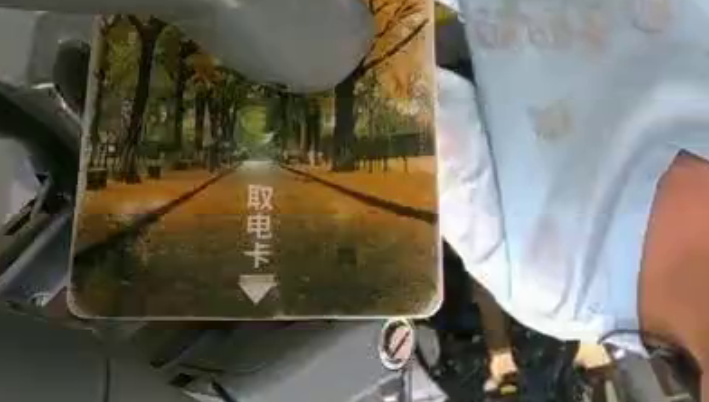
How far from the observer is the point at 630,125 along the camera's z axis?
2.298 ft

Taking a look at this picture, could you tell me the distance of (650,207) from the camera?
2.270 feet

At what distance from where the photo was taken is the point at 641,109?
0.700 meters

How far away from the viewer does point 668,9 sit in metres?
0.720

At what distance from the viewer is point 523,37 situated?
0.751 meters

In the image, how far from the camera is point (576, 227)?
70.9 centimetres

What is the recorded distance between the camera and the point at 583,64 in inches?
28.85

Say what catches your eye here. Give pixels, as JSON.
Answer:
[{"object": "autumn-avenue card", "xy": [261, 84]}]

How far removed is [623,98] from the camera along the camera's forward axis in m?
0.712
